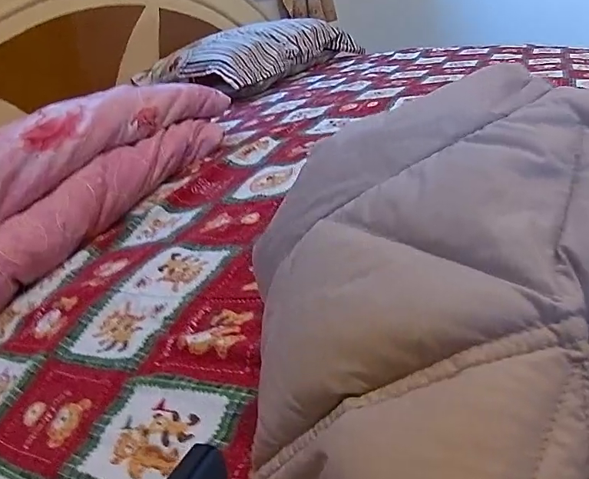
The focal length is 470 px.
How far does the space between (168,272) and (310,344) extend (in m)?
0.307

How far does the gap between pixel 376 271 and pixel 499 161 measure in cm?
4.8

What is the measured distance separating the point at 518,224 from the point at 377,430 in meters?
0.063

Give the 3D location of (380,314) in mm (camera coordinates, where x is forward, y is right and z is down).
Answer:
(114, 21, 18)

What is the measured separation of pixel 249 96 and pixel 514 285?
42.00 inches

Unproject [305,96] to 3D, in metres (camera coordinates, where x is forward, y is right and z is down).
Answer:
(0.952, 0.011, -0.294)

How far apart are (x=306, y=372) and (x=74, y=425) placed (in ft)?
0.717

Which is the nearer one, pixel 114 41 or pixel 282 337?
pixel 282 337

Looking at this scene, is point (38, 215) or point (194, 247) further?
point (38, 215)

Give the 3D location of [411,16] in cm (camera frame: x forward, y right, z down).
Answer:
(194.3, 46.4, -102.8)

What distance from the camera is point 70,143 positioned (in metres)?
0.551

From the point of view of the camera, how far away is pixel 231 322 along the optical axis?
12.37 inches

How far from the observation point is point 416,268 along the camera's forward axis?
0.118 meters

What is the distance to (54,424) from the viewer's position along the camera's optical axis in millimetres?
268

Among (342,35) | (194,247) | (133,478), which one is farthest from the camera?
(342,35)

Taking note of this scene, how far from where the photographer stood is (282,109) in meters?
0.884

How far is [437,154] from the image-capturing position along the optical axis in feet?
0.459

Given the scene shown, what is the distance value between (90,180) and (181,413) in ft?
1.313

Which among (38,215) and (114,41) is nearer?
(38,215)

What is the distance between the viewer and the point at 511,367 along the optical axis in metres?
0.095

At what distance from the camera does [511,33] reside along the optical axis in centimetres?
178.9

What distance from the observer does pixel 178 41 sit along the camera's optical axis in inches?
50.83

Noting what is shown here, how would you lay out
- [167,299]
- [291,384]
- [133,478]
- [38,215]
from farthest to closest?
[38,215]
[167,299]
[133,478]
[291,384]
